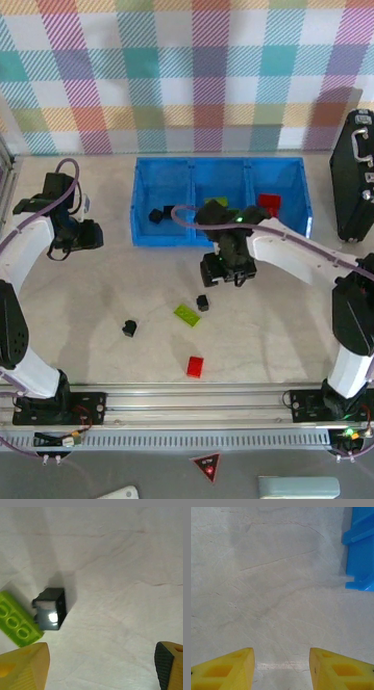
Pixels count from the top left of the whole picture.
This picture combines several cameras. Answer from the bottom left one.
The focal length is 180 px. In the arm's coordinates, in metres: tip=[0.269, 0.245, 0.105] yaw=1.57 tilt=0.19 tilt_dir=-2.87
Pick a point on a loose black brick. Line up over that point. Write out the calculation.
Loose black brick: pixel (50, 607)
Spot straight below the gripper: (106, 594)
Gap right in the picture ≈ -0.049 m
Gap up in the picture ≈ -0.002 m
Picture right, in the arm's axes = (cos(yaw), sin(yaw)) = (cos(1.57), sin(1.57)) = (0.001, 1.000)
Picture up, in the arm's axes = (-sin(yaw), cos(yaw)) = (-1.000, 0.001)
Move = gap right · picture right + gap up · picture up = -0.049 · (0.001, 1.000) + (-0.002) · (-1.000, 0.001) = (0.002, -0.049) m
Goal = tip + move = (0.269, 0.245) + (0.002, -0.049) = (0.271, 0.196) m
Length of the move = √(0.002² + (-0.049)²) = 0.049 m
Lined up already (within 0.02 m)? 0.049 ≥ 0.02, so no
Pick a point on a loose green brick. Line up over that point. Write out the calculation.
Loose green brick: pixel (12, 618)
Spot straight below the gripper: (106, 594)
Gap right in the picture ≈ -0.099 m
Gap up in the picture ≈ -0.023 m
Picture right, in the arm's axes = (cos(yaw), sin(yaw)) = (cos(1.57), sin(1.57)) = (0.001, 1.000)
Picture up, in the arm's axes = (-sin(yaw), cos(yaw)) = (-1.000, 0.001)
Move = gap right · picture right + gap up · picture up = -0.099 · (0.001, 1.000) + (-0.023) · (-1.000, 0.001) = (0.023, -0.099) m
Goal = tip + move = (0.269, 0.245) + (0.023, -0.099) = (0.292, 0.146) m
Length of the move = √(0.023² + (-0.099)²) = 0.102 m
Lined up already (within 0.02 m)? 0.102 ≥ 0.02, so no
